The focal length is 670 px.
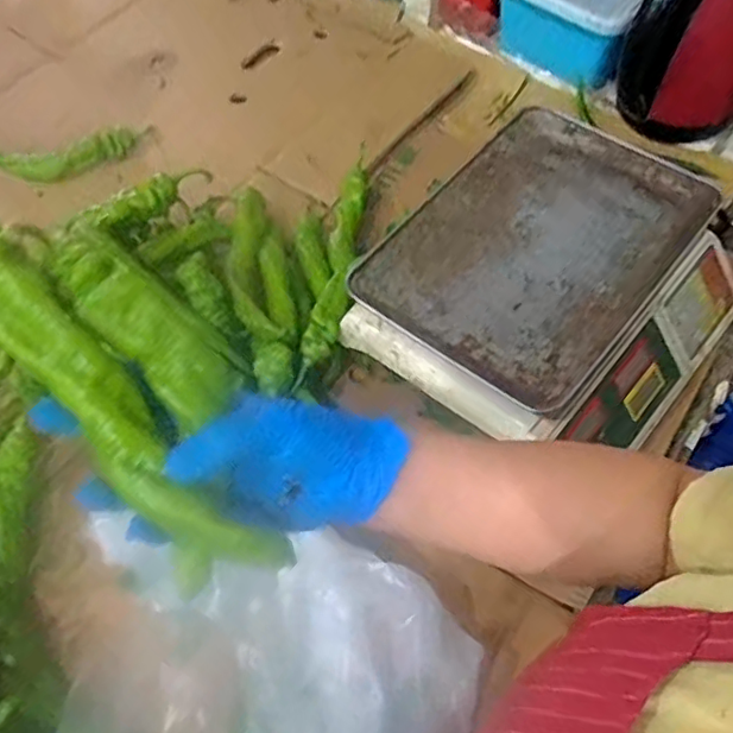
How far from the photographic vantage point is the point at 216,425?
1.159ft

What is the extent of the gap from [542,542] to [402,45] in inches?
31.38

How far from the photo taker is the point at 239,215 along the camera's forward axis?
0.774 metres

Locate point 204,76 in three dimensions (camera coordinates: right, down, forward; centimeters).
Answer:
(-22.0, -39.3, 100.9)

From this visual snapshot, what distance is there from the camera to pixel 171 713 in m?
0.500

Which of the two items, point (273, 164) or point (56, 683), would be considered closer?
point (56, 683)

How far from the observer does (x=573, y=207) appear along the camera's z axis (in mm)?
699

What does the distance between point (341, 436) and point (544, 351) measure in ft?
0.974

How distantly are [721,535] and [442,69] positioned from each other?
0.789 meters

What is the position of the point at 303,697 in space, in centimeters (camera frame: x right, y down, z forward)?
(-4.6, 24.4, 47.1)

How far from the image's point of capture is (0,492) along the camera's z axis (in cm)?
61.2

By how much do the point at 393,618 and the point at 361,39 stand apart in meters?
0.801

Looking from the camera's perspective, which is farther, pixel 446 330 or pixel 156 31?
pixel 156 31

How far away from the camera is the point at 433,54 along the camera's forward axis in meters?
0.964

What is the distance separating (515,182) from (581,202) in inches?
2.84

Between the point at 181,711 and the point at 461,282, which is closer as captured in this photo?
the point at 181,711

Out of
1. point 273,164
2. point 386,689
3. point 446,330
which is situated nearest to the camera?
point 386,689

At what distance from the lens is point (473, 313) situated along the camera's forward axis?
637mm

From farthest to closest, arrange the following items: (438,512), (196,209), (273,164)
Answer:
(273,164) → (196,209) → (438,512)

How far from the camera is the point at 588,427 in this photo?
0.615 m

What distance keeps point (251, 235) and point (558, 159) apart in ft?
1.105

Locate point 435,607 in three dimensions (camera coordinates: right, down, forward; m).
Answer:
(0.057, 0.198, 0.527)

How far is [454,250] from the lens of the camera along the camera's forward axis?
67.8 cm
